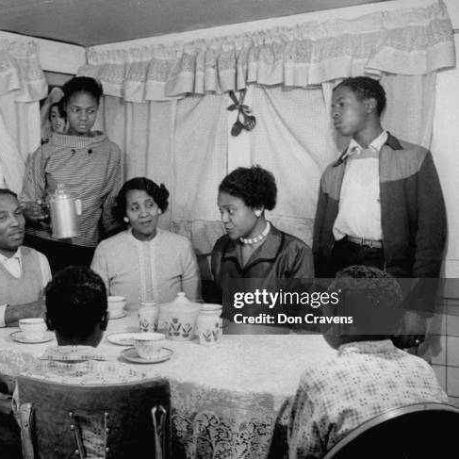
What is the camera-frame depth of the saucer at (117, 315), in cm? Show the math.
Opposite edges: (108, 315), (126, 314)
Real size parallel to the image plane ≈ 6.8 cm
Size in pixels = √((126 - 108)² + (315 - 314)²) = 18 px
Focal length ≈ 680 px
Depth = focal length · real size / size in pixels = 680 · 6.8 / 18 = 256.9 cm
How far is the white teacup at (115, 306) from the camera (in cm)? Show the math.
Opposite edges: (116, 296), (116, 318)
Real size parallel to the image plane ≈ 8.5 cm
Size in pixels = 318 - 296 = 22 px
Depth = focal length · real size / size in pixels = 680 · 8.5 / 22 = 262.7 cm
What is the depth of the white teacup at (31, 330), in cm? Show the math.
Opposite edges: (19, 329), (47, 329)
Real size parallel to the image plane ≈ 9.1 cm
Size in pixels = 47 - 19 = 28 px
Depth = focal length · real size / size in pixels = 680 · 9.1 / 28 = 221.0 cm
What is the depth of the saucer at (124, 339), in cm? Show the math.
Opposite edges: (106, 337), (136, 337)
Real size parallel to the image plane ≈ 9.3 cm
Size in pixels = 136 - 106 = 30 px
Depth = focal length · real size / size in pixels = 680 · 9.3 / 30 = 210.8 cm
